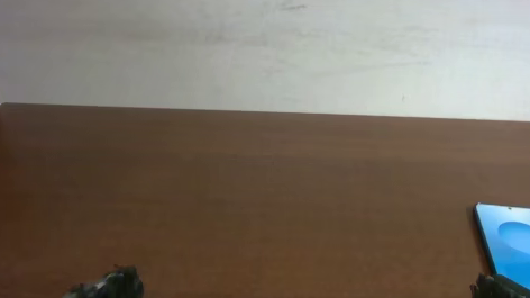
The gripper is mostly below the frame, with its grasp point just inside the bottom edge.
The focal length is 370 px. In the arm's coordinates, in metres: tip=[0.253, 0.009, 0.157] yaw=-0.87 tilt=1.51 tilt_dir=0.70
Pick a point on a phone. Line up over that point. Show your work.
Phone: pixel (529, 255)
Going straight down, the gripper lands: below the picture
Offset right in the picture ≈ 0.202 m
Offset up in the picture ≈ 0.183 m
Picture right, in the arm's axes = (cos(yaw), sin(yaw)) = (cos(-0.87), sin(-0.87)) = (0.645, -0.764)
Picture up, in the arm's axes = (-sin(yaw), cos(yaw)) = (0.764, 0.645)
Move = offset right × picture right + offset up × picture up = 0.202 × (0.645, -0.764) + 0.183 × (0.764, 0.645) = (0.270, -0.036) m
Target = tip + move = (0.253, 0.009) + (0.270, -0.036) = (0.523, -0.027) m
Distance to move = √(0.270² + (-0.036)²) = 0.272 m
Lined up before moving (within 0.02 m)? 0.272 ≥ 0.02, so no
